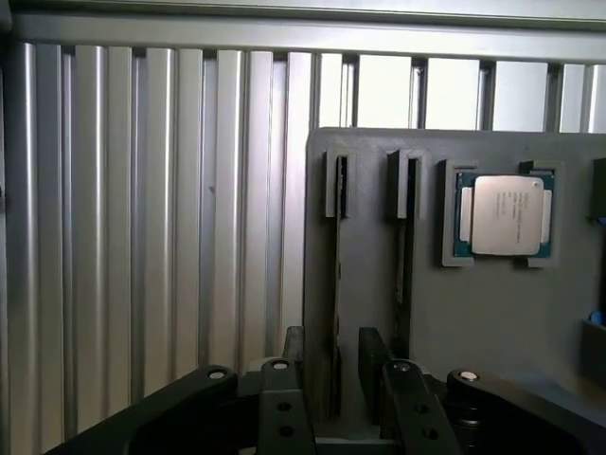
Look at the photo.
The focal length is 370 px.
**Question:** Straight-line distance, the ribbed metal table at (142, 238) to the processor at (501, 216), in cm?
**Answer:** 20.2

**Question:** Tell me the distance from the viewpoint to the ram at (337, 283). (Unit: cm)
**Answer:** 20.4

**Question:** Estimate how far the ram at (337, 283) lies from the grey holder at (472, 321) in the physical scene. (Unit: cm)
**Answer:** 8.3

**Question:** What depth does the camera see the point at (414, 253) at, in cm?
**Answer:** 19.1

